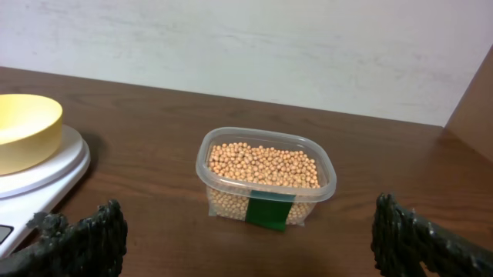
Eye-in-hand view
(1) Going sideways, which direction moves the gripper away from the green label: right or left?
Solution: left
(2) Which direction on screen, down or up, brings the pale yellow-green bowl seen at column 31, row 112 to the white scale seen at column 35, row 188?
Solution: down
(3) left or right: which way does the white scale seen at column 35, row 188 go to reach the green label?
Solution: right
